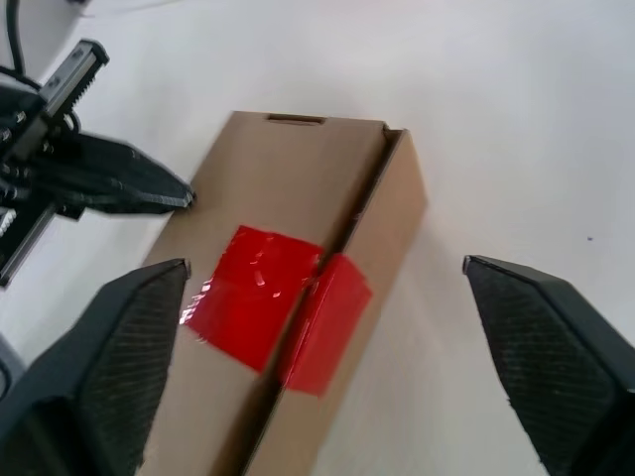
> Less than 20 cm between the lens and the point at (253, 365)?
Yes
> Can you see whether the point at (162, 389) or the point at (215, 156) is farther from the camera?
The point at (215, 156)
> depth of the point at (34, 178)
About 18.0 cm
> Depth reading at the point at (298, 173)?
About 15.7 cm
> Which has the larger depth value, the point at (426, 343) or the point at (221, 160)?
The point at (221, 160)
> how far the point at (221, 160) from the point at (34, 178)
About 8.7 cm
